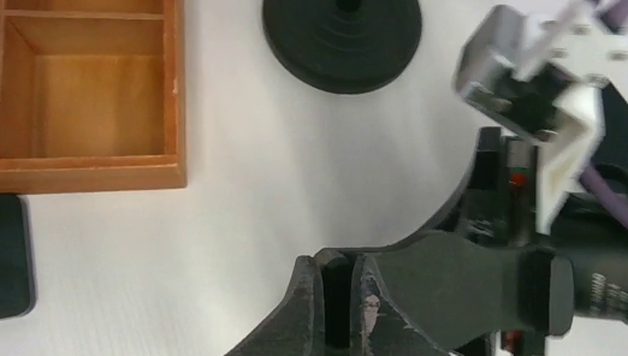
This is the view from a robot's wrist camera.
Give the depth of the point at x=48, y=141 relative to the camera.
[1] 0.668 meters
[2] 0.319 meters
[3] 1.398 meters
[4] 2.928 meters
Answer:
[2] 0.319 meters
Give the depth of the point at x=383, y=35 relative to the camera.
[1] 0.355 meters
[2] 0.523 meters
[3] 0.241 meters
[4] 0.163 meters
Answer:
[1] 0.355 meters
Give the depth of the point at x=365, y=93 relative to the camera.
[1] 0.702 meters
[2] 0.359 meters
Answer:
[2] 0.359 meters
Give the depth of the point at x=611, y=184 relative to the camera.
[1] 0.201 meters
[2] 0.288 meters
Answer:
[1] 0.201 meters
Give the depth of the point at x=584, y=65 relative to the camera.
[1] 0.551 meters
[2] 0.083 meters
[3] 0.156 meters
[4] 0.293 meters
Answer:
[3] 0.156 meters
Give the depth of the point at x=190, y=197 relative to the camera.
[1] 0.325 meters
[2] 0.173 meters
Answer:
[1] 0.325 meters
